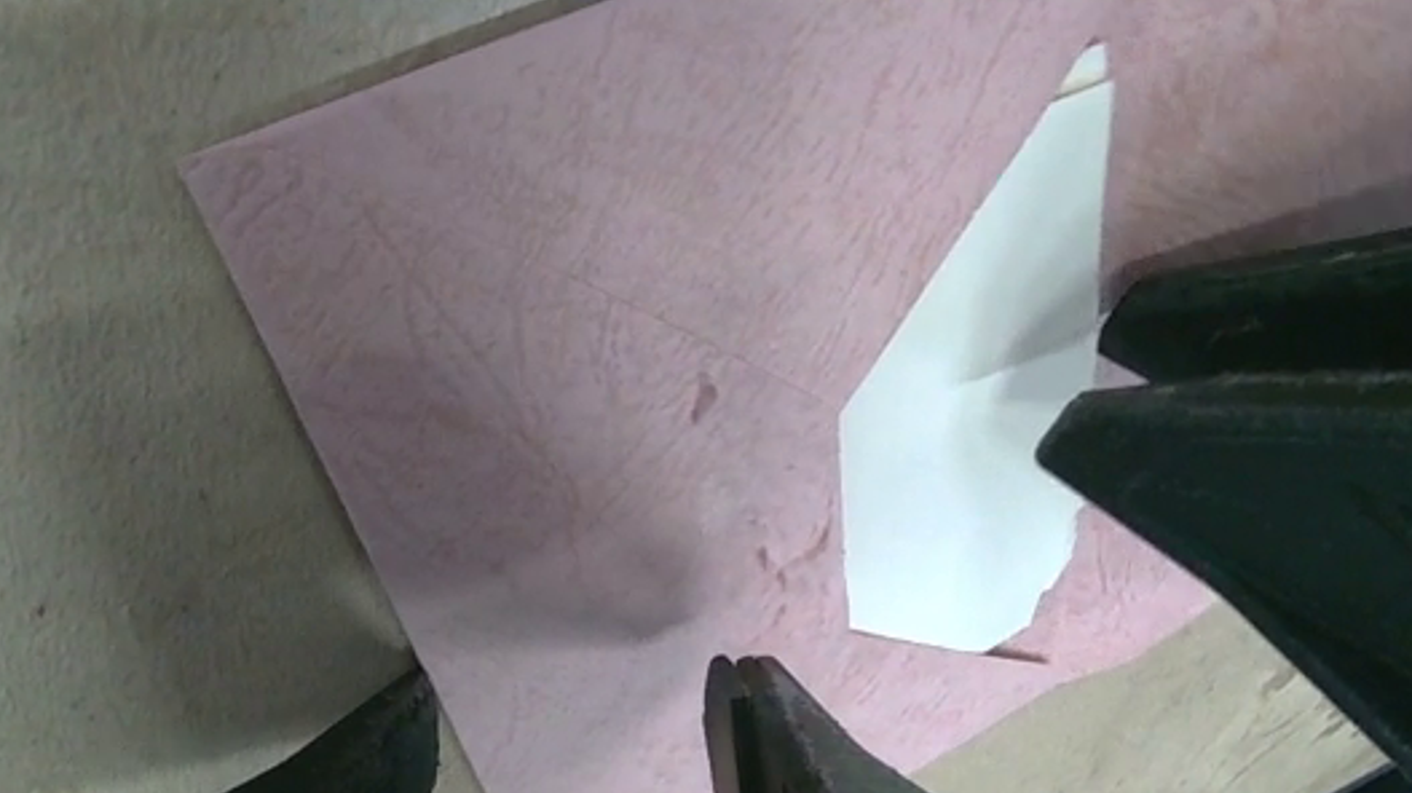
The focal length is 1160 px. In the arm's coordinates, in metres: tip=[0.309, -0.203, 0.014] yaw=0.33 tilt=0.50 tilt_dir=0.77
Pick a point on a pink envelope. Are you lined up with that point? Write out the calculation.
Pink envelope: pixel (588, 245)
Going straight down, the gripper lands at: (562, 632)
Gap right in the image ≈ 0.004 m
Gap up in the image ≈ 0.057 m
Image right, in the arm's axes = (cos(yaw), sin(yaw)) = (cos(0.33), sin(0.33)) = (0.946, 0.324)
Image up, in the arm's axes = (-sin(yaw), cos(yaw)) = (-0.324, 0.946)
Move = gap right * image right + gap up * image up = 0.004 * (0.946, 0.324) + 0.057 * (-0.324, 0.946) = (-0.015, 0.055) m
Goal = tip + move = (0.309, -0.203) + (-0.015, 0.055) = (0.294, -0.148) m
Length of the move = sqrt((-0.015)^2 + 0.055^2) = 0.057 m
Lined up (within 0.02 m)? 0.057 >= 0.02, so no
